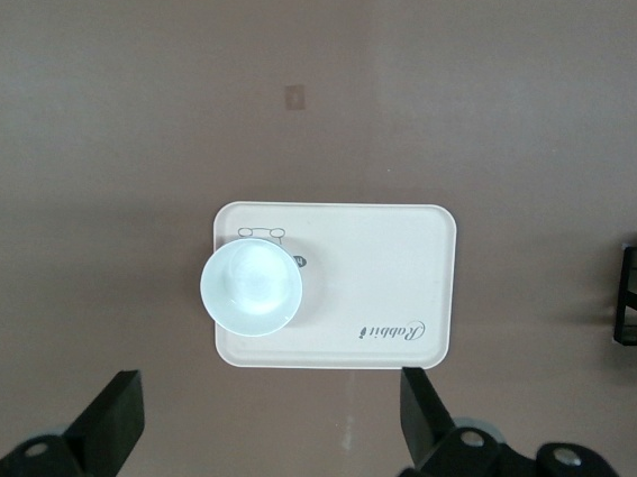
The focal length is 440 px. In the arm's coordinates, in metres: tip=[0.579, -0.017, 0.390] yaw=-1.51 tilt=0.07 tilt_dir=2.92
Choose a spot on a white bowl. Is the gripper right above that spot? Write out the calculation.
White bowl: at (251, 283)
Going straight down, the gripper lands at: (299, 214)
Gap right in the picture: about -0.062 m
Gap up in the picture: about -0.085 m
Picture right, in the arm's axes = (cos(yaw), sin(yaw)) = (cos(-1.51), sin(-1.51)) = (0.061, -0.998)
Picture up, in the arm's axes = (-sin(yaw), cos(yaw)) = (0.998, 0.061)
Move = gap right * picture right + gap up * picture up = -0.062 * (0.061, -0.998) + (-0.085) * (0.998, 0.061) = (-0.089, 0.057) m
Target = tip + move = (0.579, -0.017) + (-0.089, 0.057) = (0.490, 0.040) m
Distance to move = sqrt((-0.089)^2 + 0.057^2) = 0.106 m
Lined up (within 0.02 m)? 0.106 >= 0.02, so no
